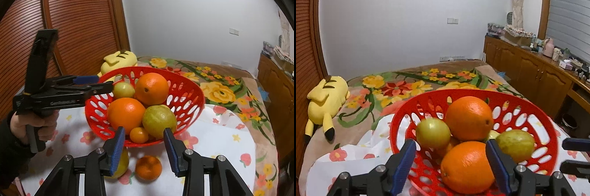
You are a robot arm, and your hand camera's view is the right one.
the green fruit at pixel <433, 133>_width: 5.1 cm
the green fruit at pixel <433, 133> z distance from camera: 18.4 cm
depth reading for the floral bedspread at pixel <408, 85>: 99.2 cm
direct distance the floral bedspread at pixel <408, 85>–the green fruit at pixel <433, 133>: 88.3 cm
